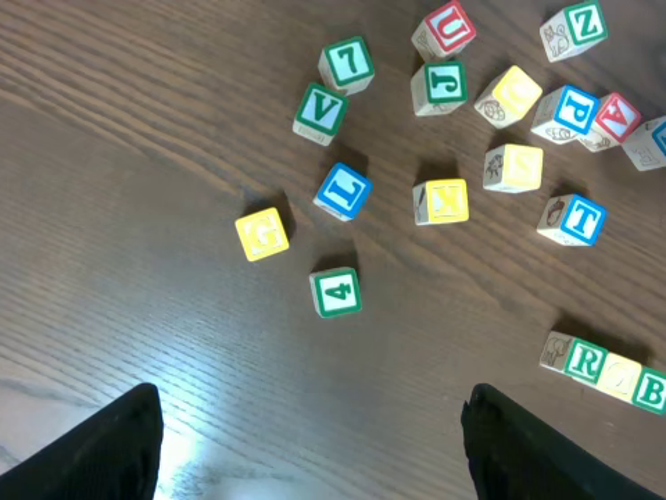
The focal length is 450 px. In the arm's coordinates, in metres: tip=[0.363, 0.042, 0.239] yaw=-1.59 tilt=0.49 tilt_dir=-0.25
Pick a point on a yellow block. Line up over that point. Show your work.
Yellow block: pixel (262, 232)
Going straight down, the gripper lands at: (268, 302)
Gap right in the image ≈ -0.005 m
Gap up in the image ≈ 0.051 m
Image right, in the arm's axes = (cos(yaw), sin(yaw)) = (cos(-1.59), sin(-1.59)) = (-0.019, -1.000)
Image up, in the arm's axes = (-sin(yaw), cos(yaw)) = (1.000, -0.019)
Move = gap right * image right + gap up * image up = -0.005 * (-0.019, -1.000) + 0.051 * (1.000, -0.019) = (0.051, 0.004) m
Target = tip + move = (0.363, 0.042) + (0.051, 0.004) = (0.414, 0.046) m
Distance to move = sqrt(0.051^2 + 0.004^2) = 0.051 m
Lined up already (within 0.02 m)? 0.051 >= 0.02, so no
